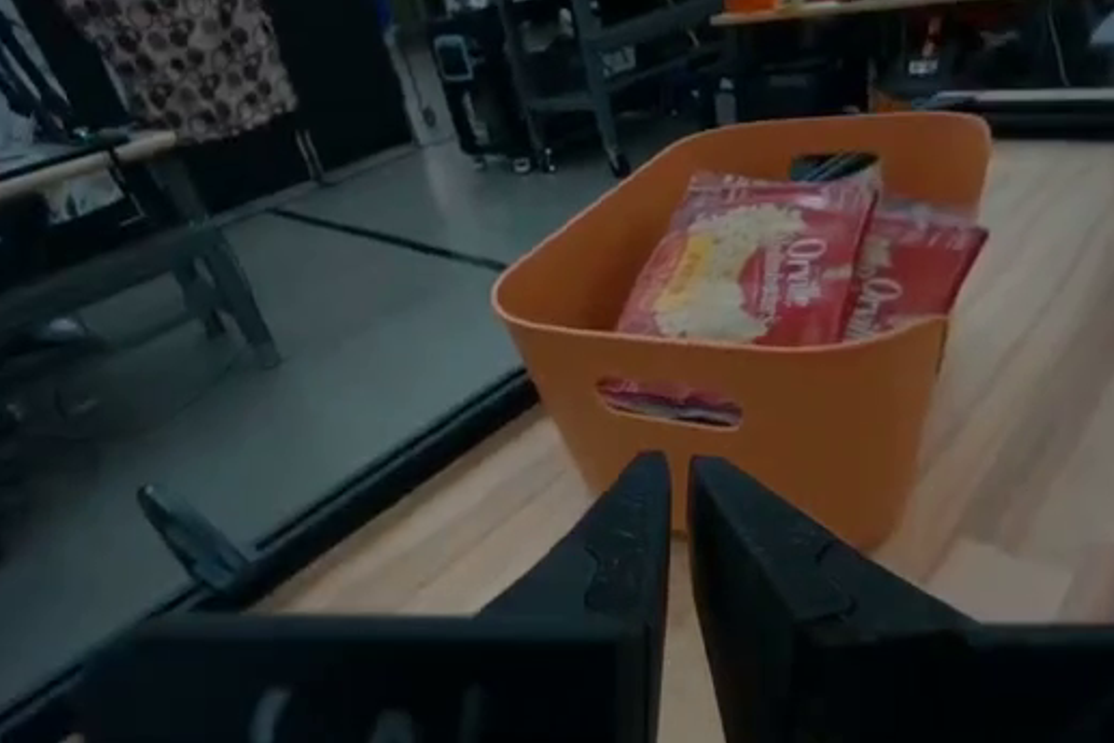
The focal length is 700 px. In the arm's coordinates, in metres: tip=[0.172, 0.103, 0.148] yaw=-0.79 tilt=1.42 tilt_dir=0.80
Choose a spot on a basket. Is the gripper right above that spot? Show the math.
Basket: at (791, 408)
Where the gripper would land: below the image
Error right in the image ≈ 0.037 m
Error up in the image ≈ 0.115 m
Image right, in the arm's axes = (cos(yaw), sin(yaw)) = (cos(-0.79), sin(-0.79)) = (0.704, -0.710)
Image up, in the arm's axes = (-sin(yaw), cos(yaw)) = (0.710, 0.704)
Move = error right * image right + error up * image up = 0.037 * (0.704, -0.710) + 0.115 * (0.710, 0.704) = (0.108, 0.055) m
Goal = tip + move = (0.172, 0.103) + (0.108, 0.055) = (0.280, 0.158) m
Distance to move = sqrt(0.108^2 + 0.055^2) = 0.121 m
Lined up (within 0.02 m)? 0.121 >= 0.02, so no
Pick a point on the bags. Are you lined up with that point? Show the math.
Bags: at (781, 257)
Where the gripper would land: below the image
Error right in the image ≈ 0.054 m
Error up in the image ≈ 0.217 m
Image right, in the arm's axes = (cos(yaw), sin(yaw)) = (cos(-0.79), sin(-0.79)) = (0.704, -0.710)
Image up, in the arm's axes = (-sin(yaw), cos(yaw)) = (0.710, 0.704)
Move = error right * image right + error up * image up = 0.054 * (0.704, -0.710) + 0.217 * (0.710, 0.704) = (0.192, 0.114) m
Goal = tip + move = (0.172, 0.103) + (0.192, 0.114) = (0.364, 0.217) m
Distance to move = sqrt(0.192^2 + 0.114^2) = 0.223 m
Lined up (within 0.02 m)? 0.223 >= 0.02, so no
